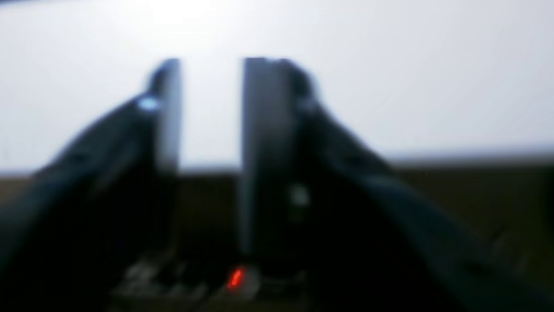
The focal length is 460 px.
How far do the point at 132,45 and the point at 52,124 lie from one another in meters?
0.051

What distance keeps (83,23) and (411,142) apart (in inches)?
6.21

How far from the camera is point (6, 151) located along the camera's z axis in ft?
0.641

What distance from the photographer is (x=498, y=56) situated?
0.684ft

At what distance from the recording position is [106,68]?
8.02 inches

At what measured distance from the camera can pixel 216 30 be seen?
208 millimetres

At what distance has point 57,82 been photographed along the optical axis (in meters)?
0.202

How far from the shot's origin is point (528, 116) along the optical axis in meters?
0.204

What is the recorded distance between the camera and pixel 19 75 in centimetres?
20.2

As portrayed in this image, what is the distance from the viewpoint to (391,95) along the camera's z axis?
8.02 inches

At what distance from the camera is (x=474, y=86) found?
0.674 feet

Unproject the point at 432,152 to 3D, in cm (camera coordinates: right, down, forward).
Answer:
(6.3, -0.2, 20.0)

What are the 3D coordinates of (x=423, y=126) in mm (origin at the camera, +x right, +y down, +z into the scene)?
(60, -13, 202)

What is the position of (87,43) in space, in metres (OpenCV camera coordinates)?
(-0.089, -0.053, 0.206)

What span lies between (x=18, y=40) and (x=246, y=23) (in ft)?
0.362

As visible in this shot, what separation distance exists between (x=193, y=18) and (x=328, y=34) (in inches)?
2.44

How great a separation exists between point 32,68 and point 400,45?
0.168 metres

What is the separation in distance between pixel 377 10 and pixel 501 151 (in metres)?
0.078
